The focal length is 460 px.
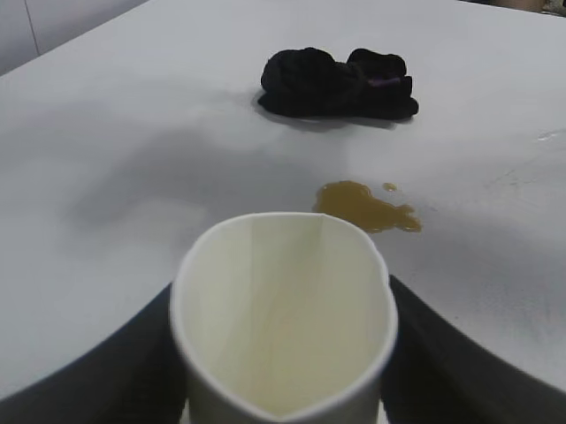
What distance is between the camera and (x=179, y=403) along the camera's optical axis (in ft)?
0.33

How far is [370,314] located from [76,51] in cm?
39.2

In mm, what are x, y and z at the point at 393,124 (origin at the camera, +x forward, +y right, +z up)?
(351, 80, 59)

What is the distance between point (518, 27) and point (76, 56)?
0.51 meters

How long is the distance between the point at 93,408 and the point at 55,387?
0.01 meters

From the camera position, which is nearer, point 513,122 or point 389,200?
point 389,200

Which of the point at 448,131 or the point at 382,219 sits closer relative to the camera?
the point at 382,219

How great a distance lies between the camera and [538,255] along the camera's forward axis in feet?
0.83

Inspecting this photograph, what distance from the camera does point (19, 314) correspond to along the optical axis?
7.53 inches

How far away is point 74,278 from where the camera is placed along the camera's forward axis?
209 millimetres

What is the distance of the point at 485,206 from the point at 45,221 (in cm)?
25.1

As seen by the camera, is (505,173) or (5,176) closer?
(5,176)

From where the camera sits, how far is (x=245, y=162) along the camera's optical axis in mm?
298

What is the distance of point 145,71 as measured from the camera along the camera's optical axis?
0.39 m

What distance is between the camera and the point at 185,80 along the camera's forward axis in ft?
1.25

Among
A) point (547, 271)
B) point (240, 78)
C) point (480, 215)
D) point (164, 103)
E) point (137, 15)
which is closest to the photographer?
point (547, 271)

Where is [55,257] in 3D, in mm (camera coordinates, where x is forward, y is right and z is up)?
(218, -110, -27)

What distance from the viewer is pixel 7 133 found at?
296mm

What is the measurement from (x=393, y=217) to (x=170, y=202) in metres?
0.13

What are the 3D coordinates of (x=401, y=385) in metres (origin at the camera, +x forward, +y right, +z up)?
(0.096, 0.024, -0.039)

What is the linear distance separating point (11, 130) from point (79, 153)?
0.178ft

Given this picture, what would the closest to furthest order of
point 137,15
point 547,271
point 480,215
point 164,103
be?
point 547,271 → point 480,215 → point 164,103 → point 137,15

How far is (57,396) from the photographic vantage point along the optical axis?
0.07 metres
